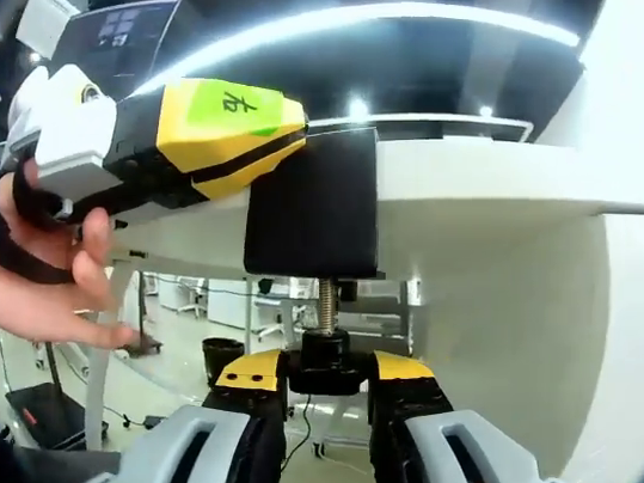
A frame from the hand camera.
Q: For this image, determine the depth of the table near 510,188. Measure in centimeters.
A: 7.0 centimeters
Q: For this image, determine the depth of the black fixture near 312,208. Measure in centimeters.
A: 8.4 centimeters
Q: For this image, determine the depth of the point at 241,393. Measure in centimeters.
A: 7.0 centimeters
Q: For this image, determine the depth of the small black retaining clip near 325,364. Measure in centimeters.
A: 9.3 centimeters
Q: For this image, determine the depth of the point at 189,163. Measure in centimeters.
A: 6.8 centimeters
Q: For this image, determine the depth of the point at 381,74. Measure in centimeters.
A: 224.4 centimeters
